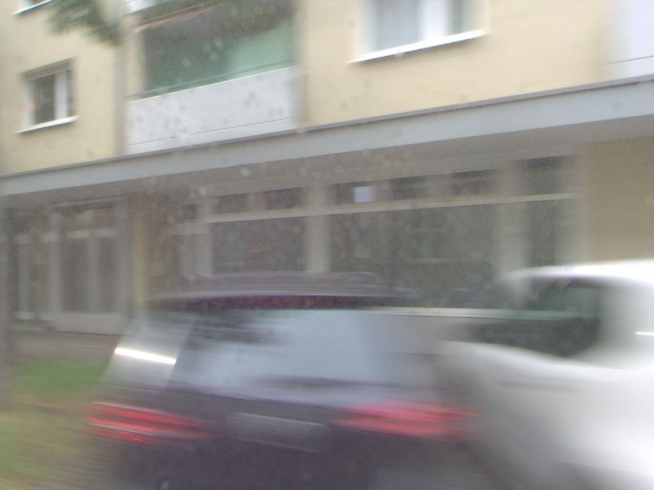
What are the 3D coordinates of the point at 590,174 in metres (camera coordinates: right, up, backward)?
(3.56, 0.91, -8.53)

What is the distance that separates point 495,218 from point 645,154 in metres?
1.97

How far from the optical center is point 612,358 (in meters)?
2.74

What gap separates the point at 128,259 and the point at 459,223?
22.0 feet

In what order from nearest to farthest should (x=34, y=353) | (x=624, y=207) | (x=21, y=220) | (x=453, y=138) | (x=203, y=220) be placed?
1. (x=453, y=138)
2. (x=624, y=207)
3. (x=34, y=353)
4. (x=203, y=220)
5. (x=21, y=220)

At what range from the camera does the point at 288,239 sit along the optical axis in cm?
1041

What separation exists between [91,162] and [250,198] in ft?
12.0

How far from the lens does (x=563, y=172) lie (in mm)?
10528

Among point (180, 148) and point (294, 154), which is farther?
point (180, 148)

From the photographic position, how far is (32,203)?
517 inches

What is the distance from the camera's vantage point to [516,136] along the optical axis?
779cm

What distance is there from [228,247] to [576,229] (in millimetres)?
5835

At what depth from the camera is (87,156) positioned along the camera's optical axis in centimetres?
1241

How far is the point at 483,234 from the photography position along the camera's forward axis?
29.8 ft

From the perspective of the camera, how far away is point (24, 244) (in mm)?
14676

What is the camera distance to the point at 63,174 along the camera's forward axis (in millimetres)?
10737

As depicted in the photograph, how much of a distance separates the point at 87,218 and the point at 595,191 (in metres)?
10.3

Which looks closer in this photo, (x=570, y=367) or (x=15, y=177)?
(x=570, y=367)

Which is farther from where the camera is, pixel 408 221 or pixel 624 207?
pixel 408 221

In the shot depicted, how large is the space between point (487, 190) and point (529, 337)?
5256 millimetres

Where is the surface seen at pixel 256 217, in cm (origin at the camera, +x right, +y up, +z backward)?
(-133, 49, -1065)

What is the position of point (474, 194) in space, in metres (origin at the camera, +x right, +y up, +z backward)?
(2.20, 0.71, -9.15)

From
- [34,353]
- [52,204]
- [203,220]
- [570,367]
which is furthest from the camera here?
[52,204]
